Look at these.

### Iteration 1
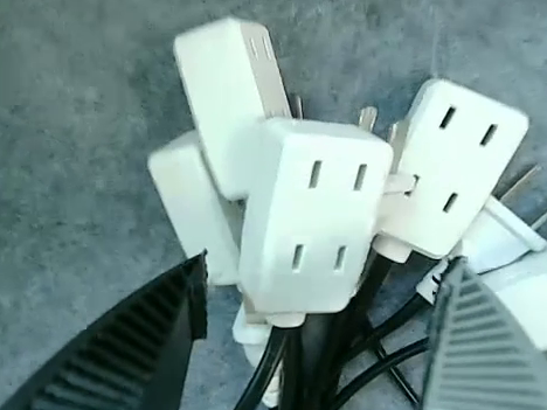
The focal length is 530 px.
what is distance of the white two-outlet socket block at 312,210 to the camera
Around 13.4 cm.
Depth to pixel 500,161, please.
Around 15.0 cm.
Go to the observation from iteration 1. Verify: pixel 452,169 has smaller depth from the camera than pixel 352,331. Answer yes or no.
Yes.
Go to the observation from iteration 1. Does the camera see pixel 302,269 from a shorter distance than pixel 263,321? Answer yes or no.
Yes.

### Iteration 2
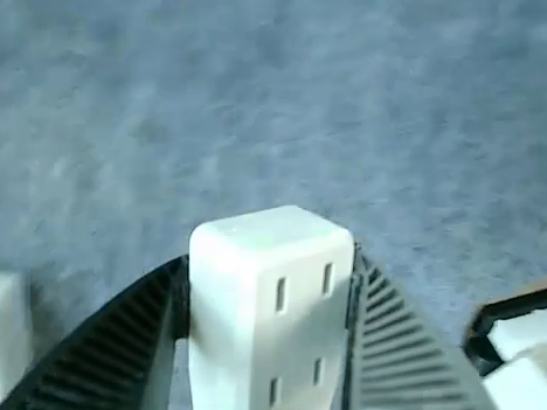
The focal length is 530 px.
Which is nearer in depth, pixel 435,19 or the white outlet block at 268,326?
The white outlet block at 268,326.
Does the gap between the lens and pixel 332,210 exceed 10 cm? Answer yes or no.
Yes.
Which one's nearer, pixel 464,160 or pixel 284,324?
Pixel 284,324.

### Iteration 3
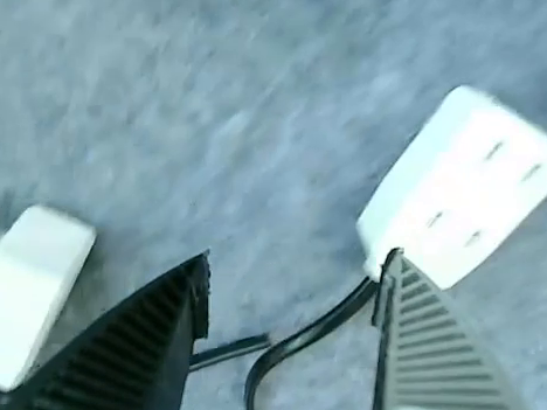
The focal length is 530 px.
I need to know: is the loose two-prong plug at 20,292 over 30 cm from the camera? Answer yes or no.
No.

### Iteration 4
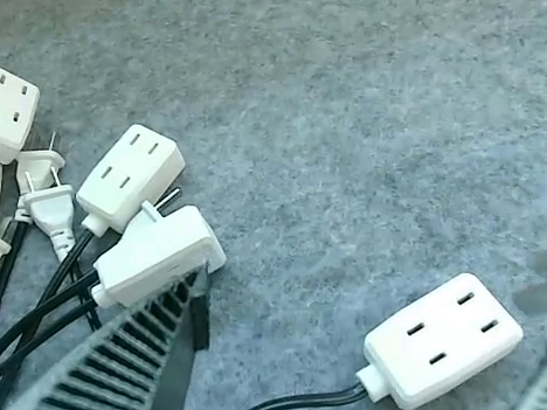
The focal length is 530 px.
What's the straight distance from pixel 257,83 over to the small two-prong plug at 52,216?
Around 14.8 cm.
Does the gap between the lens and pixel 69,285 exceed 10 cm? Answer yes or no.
Yes.
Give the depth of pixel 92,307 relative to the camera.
Around 25.0 cm.
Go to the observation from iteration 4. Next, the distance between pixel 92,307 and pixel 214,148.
Around 11.3 cm.
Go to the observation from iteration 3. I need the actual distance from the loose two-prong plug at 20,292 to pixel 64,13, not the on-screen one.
Around 8.9 cm.
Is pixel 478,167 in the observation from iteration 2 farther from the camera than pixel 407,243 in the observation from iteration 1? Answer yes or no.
Yes.
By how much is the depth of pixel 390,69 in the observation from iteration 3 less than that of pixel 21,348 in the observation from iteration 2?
6.7 cm.
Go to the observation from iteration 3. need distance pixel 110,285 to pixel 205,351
Around 4.3 cm.
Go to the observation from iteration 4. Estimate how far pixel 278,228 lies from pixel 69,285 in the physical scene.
Around 10.9 cm.
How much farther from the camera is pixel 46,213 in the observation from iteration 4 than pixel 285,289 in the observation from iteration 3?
8.3 cm.
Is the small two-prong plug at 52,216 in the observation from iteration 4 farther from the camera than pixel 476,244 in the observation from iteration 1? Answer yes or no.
Yes.
